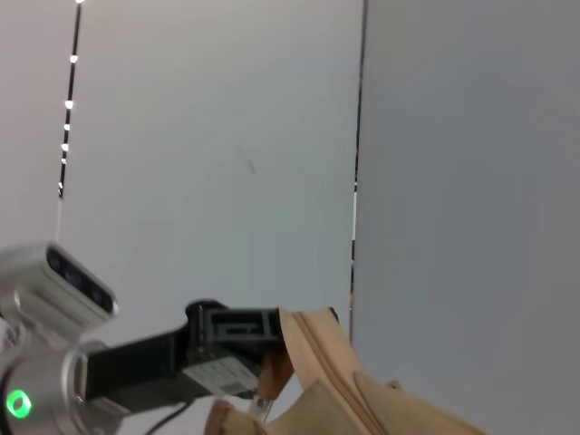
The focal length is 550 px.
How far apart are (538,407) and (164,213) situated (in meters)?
0.515

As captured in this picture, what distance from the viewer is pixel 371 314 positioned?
852 mm

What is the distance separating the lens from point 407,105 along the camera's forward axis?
83.5 cm

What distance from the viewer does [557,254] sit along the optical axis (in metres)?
0.631

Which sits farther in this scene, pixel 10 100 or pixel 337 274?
pixel 337 274

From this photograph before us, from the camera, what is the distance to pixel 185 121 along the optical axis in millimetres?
747

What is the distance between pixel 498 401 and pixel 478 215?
0.759 feet

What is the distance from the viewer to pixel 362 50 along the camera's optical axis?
896mm

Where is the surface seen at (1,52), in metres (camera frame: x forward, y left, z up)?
(0.646, 0.344, 0.195)

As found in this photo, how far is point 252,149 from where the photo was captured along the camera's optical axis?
794 millimetres

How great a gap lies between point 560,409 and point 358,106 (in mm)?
518

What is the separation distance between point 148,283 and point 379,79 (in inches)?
18.91

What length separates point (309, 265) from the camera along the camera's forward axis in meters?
0.835

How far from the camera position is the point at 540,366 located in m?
0.638

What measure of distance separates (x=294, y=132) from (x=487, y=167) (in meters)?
0.281

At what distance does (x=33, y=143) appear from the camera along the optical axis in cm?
66.1

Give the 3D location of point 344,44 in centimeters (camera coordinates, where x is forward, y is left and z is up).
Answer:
(88.0, -7.8, 27.8)

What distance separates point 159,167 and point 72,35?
0.189 metres

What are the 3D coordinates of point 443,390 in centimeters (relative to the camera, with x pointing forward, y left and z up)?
(73.7, -19.7, -22.8)

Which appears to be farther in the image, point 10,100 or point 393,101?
point 393,101
